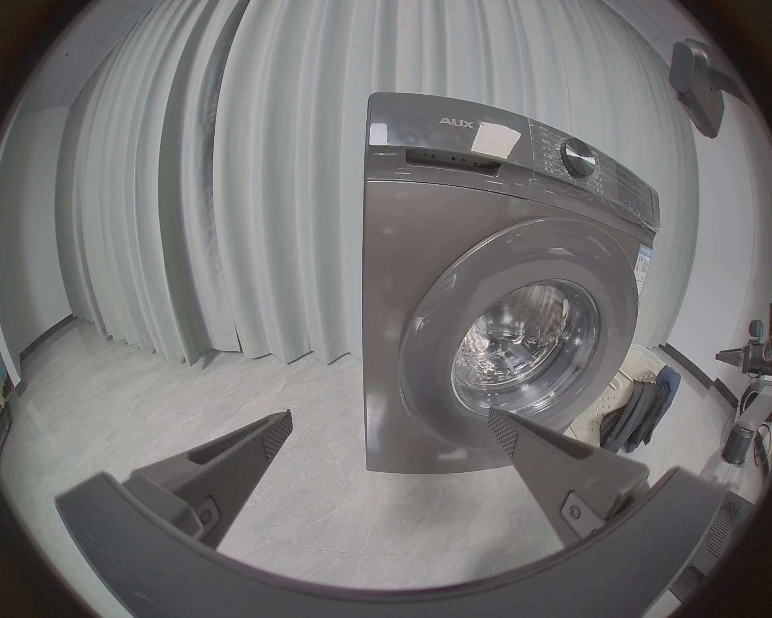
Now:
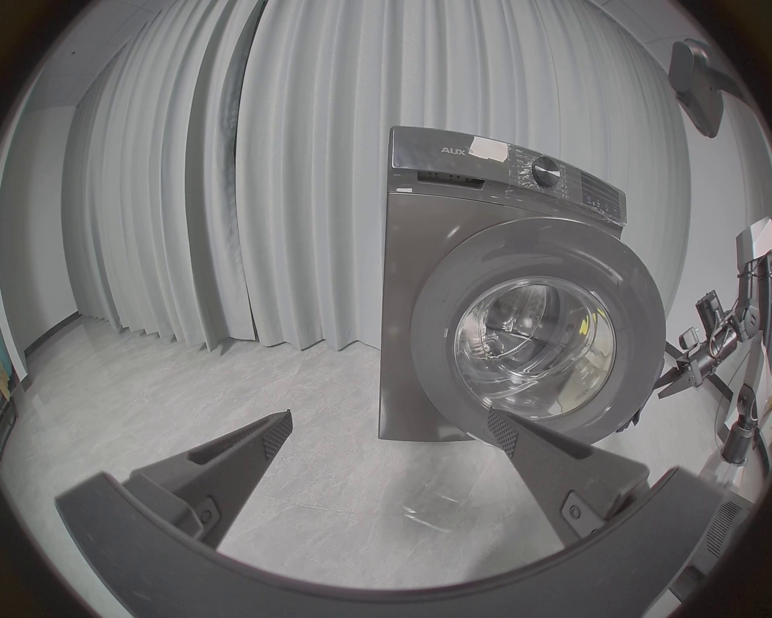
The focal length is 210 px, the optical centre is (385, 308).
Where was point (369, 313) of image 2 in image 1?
[360, 324]
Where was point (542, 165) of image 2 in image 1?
[574, 149]
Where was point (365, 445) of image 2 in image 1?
[352, 477]
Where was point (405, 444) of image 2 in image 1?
[397, 476]
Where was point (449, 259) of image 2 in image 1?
[452, 274]
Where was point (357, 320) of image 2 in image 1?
[347, 331]
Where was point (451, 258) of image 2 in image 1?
[454, 274]
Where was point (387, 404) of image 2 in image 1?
[374, 439]
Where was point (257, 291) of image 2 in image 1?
[239, 298]
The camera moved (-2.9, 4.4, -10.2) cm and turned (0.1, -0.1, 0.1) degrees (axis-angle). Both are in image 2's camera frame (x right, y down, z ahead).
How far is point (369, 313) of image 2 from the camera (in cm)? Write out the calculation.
Same point in image 1: (360, 324)
Lens distortion: small
Corrected for the turn = (360, 324) rotated by (-0.1, 0.1, -0.1) degrees = (360, 324)
Parallax in y = 324 - 313 = 11 px
Pixels from centre = 324 - 308 = 16 px
Depth = (focal length * move down - pixels from centre * move ahead) / parallax = (210 * 4.4 - 16 * (-10.2)) / 11 = (924 - (-163.2)) / 11 = 1087.2 / 11 = 98.8 cm
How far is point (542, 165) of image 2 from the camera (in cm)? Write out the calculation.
Same point in image 1: (574, 149)
Lens distortion: too large to triangulate
Depth by eye ≈ 28.0 cm
